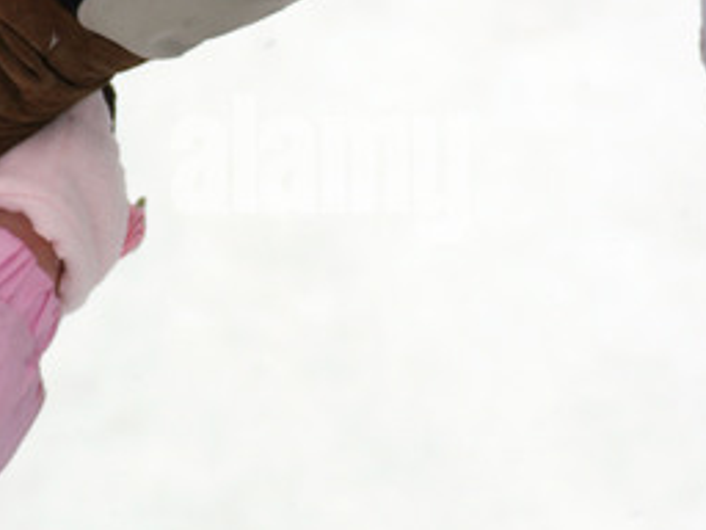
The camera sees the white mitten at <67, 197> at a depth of 1.09 m.
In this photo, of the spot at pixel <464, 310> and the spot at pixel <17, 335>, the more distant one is the spot at pixel <464, 310>.
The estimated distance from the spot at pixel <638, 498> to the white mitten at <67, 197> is 0.54 m.
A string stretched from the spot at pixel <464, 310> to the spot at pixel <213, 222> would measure 0.20 m.
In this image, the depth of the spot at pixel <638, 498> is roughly 1.43 m.
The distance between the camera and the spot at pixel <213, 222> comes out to 1.53 m.
